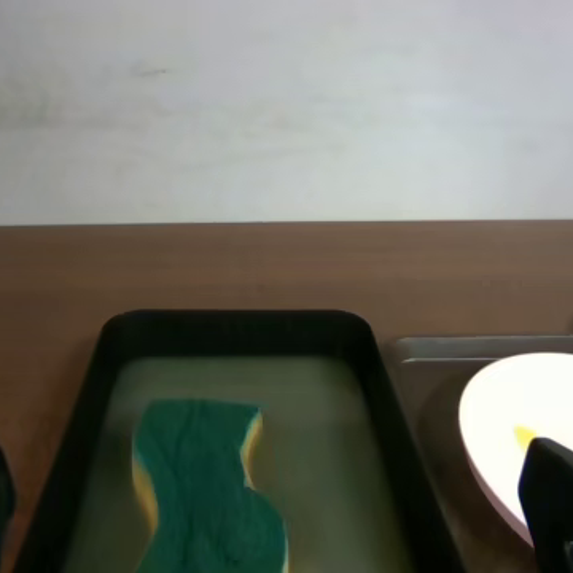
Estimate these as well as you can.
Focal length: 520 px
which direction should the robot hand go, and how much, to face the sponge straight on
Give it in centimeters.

left by 2.5 cm and down by 13.2 cm

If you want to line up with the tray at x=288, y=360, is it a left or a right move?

right

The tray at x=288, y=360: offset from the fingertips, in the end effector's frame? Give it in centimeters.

right by 1.4 cm, down by 14.8 cm and forward by 25.5 cm

